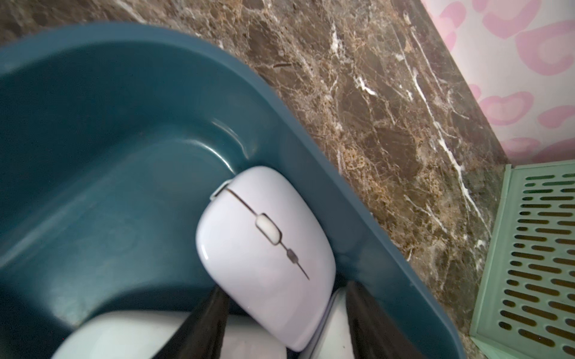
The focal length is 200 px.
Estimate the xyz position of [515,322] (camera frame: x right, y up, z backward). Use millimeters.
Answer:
(248, -143, -215)

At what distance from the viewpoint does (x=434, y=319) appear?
0.342 ft

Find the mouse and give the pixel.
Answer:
[264,237]

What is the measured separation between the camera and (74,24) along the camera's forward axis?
0.348 feet

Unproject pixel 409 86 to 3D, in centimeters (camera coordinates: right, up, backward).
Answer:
(14.4, 10.1, -23.2)

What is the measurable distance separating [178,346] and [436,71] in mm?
352

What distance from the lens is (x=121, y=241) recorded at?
0.101 meters

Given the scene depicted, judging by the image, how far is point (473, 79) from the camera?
1.054ft

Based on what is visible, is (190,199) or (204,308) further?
(190,199)

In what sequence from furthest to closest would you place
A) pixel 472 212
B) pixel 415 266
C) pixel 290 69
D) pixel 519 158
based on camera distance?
pixel 519 158 > pixel 472 212 > pixel 415 266 > pixel 290 69

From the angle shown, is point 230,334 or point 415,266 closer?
point 230,334

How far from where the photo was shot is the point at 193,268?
11.3 cm

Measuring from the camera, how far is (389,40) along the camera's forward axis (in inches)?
8.84

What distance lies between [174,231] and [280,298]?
0.066 m

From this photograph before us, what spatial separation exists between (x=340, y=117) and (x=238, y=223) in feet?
0.444

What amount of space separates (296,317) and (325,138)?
0.124 metres

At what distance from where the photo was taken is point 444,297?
223 mm

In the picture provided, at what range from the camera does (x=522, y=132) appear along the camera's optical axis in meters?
0.332
